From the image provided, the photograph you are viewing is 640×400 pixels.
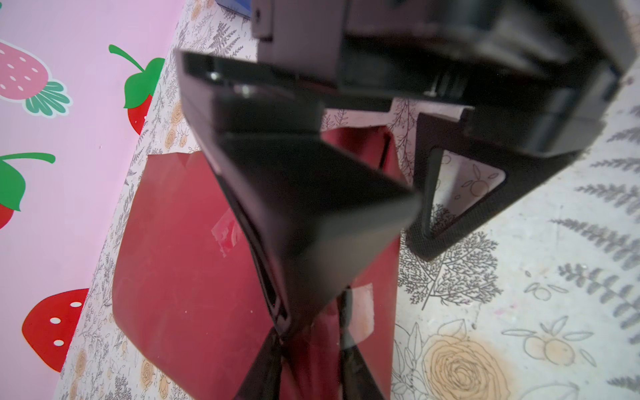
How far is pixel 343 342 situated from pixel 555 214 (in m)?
0.127

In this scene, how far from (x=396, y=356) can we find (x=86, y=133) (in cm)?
53.8

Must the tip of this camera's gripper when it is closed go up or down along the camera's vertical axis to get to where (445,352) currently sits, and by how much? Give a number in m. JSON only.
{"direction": "down", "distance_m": 0.025}

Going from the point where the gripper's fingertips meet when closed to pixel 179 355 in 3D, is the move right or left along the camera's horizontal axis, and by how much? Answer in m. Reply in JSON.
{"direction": "left", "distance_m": 0.073}

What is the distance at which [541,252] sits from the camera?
11.5 cm

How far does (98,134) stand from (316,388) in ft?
1.709

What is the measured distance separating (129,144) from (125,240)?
0.351 m

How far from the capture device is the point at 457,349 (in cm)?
12.5

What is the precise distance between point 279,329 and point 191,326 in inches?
3.15

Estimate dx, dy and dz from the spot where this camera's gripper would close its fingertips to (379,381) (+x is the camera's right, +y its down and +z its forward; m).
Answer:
(0.036, 0.032, 0.021)

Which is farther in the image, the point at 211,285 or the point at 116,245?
the point at 116,245

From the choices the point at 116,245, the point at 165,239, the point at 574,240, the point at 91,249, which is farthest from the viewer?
the point at 91,249

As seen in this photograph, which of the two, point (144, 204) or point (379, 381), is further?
point (144, 204)

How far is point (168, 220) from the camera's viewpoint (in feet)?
0.499

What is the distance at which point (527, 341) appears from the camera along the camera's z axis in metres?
0.112

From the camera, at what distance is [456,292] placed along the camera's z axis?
0.426ft

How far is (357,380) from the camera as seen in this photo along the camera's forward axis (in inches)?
2.59

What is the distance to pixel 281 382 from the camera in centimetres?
8.6

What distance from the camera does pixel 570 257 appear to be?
109 millimetres

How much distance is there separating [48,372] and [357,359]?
647 millimetres

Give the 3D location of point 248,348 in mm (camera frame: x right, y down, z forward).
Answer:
(-28, 59, 103)

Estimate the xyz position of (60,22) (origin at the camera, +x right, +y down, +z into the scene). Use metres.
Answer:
(-0.374, -0.264, 0.336)

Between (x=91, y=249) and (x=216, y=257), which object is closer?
(x=216, y=257)

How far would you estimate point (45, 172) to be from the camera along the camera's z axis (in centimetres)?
35.5

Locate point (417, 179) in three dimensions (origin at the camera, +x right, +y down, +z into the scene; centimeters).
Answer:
(6.3, -1.6, 13.1)

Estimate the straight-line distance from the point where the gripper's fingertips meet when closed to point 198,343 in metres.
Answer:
0.066

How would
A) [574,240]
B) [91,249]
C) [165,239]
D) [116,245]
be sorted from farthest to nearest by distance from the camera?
1. [91,249]
2. [116,245]
3. [165,239]
4. [574,240]
